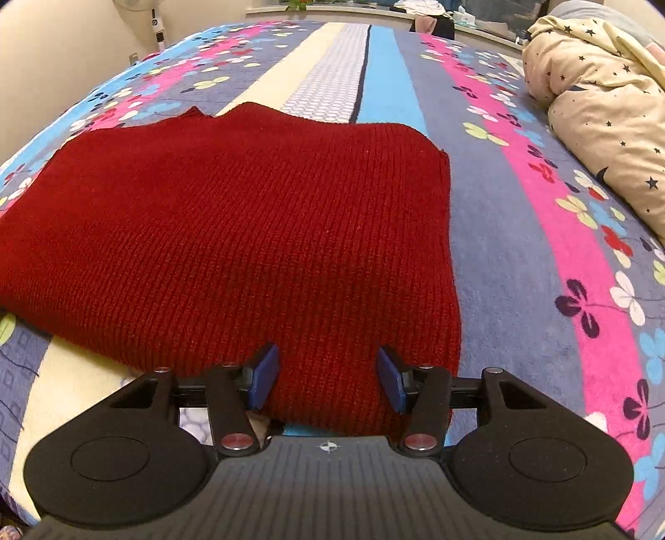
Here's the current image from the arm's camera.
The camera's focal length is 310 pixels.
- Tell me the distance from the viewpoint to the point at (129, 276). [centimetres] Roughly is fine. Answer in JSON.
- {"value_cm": 16}
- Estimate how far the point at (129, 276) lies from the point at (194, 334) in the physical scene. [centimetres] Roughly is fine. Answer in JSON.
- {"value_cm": 7}
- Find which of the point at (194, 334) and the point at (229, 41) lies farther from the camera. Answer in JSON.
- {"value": "point at (229, 41)"}
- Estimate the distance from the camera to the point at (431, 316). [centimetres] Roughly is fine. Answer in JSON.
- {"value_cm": 15}
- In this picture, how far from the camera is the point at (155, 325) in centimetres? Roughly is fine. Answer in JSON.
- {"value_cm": 15}
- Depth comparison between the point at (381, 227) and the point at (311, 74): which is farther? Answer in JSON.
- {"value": "point at (311, 74)"}
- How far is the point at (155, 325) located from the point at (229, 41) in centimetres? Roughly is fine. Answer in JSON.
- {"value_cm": 110}
